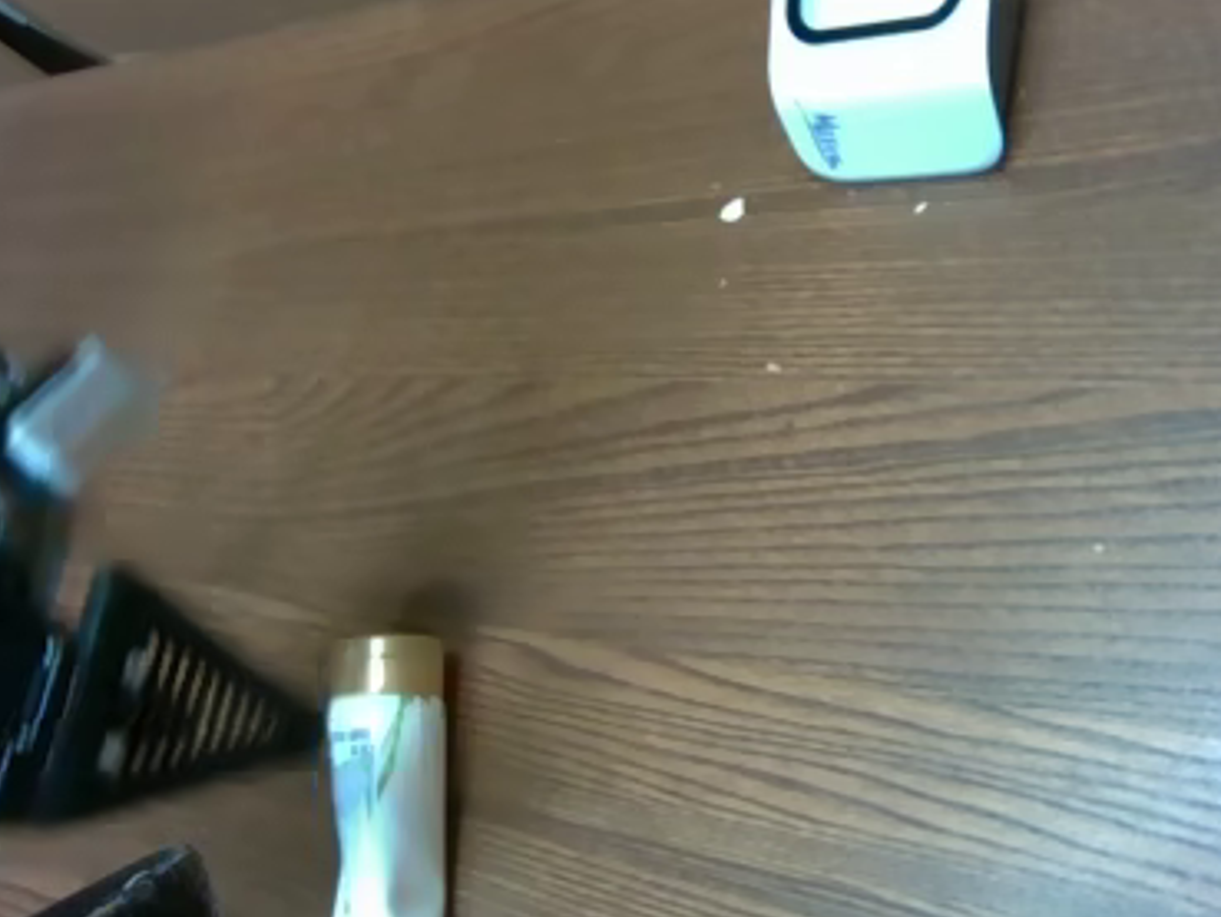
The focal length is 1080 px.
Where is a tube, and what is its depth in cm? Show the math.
Position in the image: (385, 895)
Edge pixels: (339, 873), (448, 873)
Span in pixels = 448 - 339 = 109 px
Actual span ≈ 4.3 cm
Depth = focal length · actual span / span in pixels = 1080 · 4.3 / 109 = 42.6 cm
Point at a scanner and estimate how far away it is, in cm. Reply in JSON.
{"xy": [891, 54], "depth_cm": 40.3}
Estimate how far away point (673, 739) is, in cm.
42.8
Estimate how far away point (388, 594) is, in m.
0.519
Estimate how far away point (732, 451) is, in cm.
45.5
